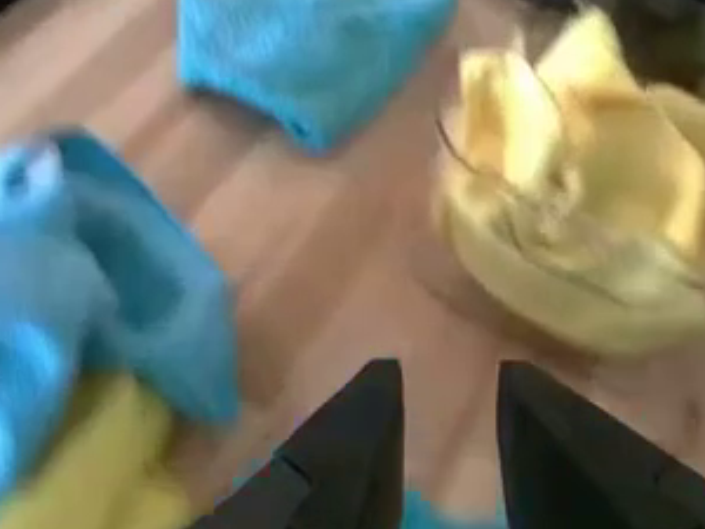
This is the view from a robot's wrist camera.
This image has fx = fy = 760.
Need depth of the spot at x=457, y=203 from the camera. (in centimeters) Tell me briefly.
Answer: Along the camera's viewing axis, the spot at x=457, y=203 is 35.2 centimeters out.
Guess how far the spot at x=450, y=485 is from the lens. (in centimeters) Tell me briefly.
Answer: The camera is separated from the spot at x=450, y=485 by 34.0 centimeters.
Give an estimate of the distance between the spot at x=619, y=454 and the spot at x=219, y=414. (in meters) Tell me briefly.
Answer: The estimated distance from the spot at x=219, y=414 to the spot at x=619, y=454 is 0.259 meters.
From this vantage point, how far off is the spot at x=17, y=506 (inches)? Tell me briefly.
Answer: Relative to the camera, the spot at x=17, y=506 sits at a depth of 10.0 inches.
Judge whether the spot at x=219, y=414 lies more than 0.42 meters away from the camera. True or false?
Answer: false
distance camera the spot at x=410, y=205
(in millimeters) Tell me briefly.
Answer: The spot at x=410, y=205 is at a depth of 431 millimeters.
